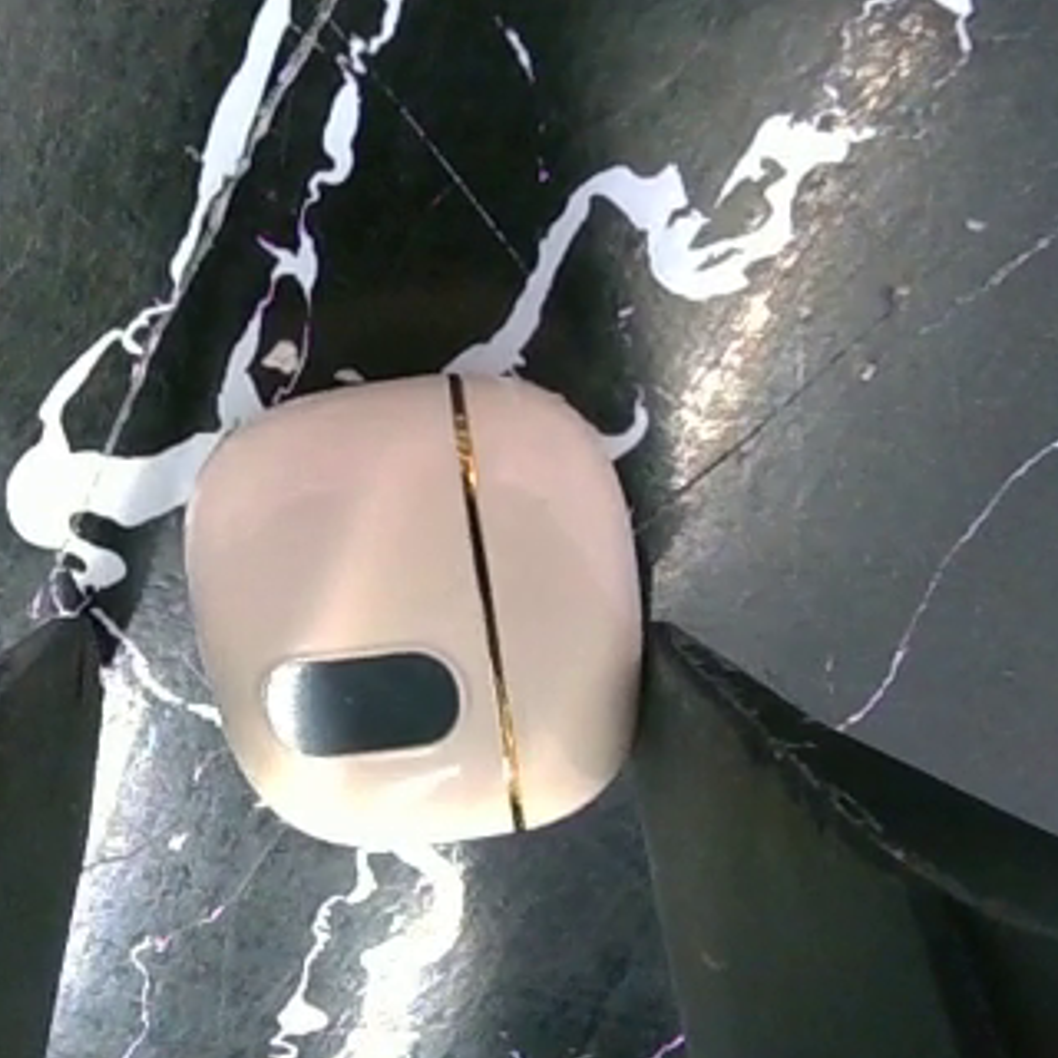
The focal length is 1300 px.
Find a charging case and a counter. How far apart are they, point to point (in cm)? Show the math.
Charging case: at (414, 610), depth ≈ 12.1 cm
Counter: at (1016, 163), depth ≈ 12.5 cm
Offset across the image ≈ 7.2 cm
Depth offset = 12.5 − 12.1 = 0.4 cm
Straight-line distance = √(offset across the image² + depth offset²) = √(7.2² + 0.4²) = 7.2 cm
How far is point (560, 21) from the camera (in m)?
0.117
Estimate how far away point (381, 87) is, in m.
0.120
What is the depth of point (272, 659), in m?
0.123
